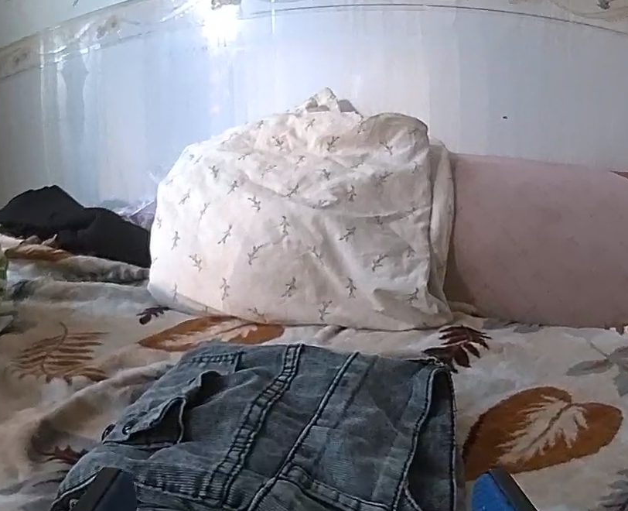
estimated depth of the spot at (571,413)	35 centimeters.
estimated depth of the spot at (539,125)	82 centimeters.
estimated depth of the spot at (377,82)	87 centimeters.
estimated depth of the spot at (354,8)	85 centimeters.
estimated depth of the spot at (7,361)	44 centimeters.
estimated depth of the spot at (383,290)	52 centimeters.
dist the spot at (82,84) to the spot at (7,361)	80 centimeters.
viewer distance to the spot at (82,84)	100 centimeters.
